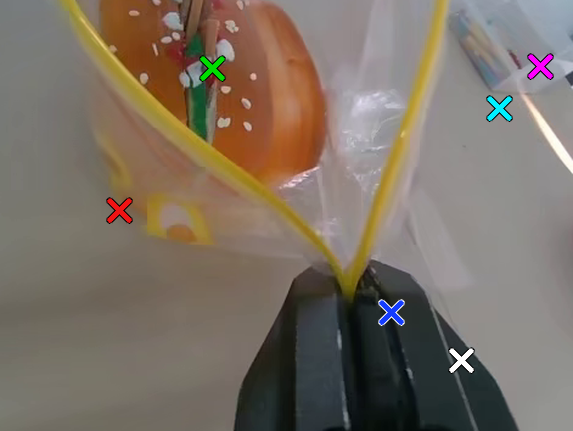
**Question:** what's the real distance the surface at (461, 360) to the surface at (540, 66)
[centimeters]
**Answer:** ~41.6 cm.

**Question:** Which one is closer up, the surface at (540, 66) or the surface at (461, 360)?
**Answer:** The surface at (461, 360).

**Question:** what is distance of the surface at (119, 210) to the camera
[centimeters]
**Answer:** ~15.7 cm.

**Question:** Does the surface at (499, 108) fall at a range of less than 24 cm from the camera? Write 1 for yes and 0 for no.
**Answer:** 0

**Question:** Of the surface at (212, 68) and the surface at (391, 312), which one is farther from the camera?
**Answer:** The surface at (212, 68).

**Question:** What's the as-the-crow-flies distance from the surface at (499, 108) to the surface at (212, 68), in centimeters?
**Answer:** ~34.1 cm.

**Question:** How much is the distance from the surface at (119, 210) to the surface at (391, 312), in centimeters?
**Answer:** ~11.3 cm.

